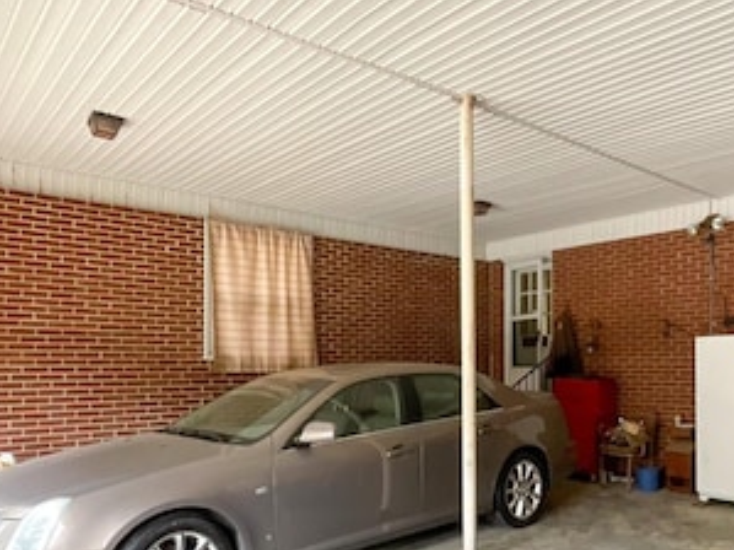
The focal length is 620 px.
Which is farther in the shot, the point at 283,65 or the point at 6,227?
the point at 6,227

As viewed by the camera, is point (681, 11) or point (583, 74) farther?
point (583, 74)

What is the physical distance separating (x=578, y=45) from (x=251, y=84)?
6.11 ft

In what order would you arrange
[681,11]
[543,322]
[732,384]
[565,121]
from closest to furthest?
[681,11], [565,121], [732,384], [543,322]

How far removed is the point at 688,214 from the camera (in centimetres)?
632

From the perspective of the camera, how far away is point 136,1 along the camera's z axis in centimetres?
315

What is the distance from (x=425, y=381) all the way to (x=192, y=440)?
1627 millimetres

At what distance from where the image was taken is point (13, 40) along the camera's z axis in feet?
11.7

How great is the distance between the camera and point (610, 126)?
4.36 m

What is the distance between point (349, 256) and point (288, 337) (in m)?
1.27

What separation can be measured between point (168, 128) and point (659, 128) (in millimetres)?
3408

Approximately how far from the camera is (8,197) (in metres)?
5.52

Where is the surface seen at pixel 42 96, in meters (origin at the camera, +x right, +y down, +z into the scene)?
(-1.87, -0.99, 4.26)

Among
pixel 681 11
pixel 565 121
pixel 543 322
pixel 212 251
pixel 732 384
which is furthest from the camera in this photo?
pixel 543 322

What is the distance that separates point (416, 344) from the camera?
765cm

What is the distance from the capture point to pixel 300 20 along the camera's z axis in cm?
324

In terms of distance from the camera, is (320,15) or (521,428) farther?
(521,428)

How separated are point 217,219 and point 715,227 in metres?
4.92

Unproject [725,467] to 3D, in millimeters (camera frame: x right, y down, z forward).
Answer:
(3270, 1751, 5056)

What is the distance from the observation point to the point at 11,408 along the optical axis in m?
5.24

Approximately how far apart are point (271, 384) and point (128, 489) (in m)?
1.46

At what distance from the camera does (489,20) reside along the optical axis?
3.13 m

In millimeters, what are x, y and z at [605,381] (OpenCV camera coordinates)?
(2703, 1219, 6573)
